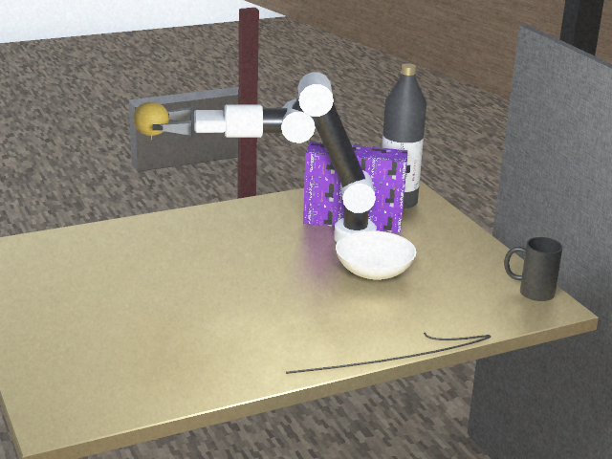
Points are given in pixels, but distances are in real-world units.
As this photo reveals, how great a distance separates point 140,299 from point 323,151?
0.504m

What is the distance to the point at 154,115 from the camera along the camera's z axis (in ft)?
6.709

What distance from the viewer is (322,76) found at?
6.800 ft

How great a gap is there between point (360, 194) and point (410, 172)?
0.750ft

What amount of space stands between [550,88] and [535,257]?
60.1 centimetres

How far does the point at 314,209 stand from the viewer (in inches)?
88.64

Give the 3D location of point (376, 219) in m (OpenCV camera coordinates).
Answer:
(0.146, -0.021, 2.241)

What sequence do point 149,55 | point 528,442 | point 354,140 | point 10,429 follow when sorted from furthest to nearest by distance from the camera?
point 149,55
point 354,140
point 528,442
point 10,429

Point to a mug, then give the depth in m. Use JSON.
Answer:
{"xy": [537, 268], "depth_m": 1.988}

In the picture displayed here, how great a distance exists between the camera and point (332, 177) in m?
2.212

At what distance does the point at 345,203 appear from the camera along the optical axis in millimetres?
2133

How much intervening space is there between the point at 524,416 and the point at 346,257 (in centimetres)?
91.0

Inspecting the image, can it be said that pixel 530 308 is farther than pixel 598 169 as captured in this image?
No

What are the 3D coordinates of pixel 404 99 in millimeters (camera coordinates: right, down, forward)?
(206, -270, 2245)

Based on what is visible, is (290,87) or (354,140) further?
(290,87)

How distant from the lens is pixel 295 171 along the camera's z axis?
4.617 m

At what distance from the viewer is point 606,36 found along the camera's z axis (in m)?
4.976

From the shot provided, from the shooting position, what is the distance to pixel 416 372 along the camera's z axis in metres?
1.836
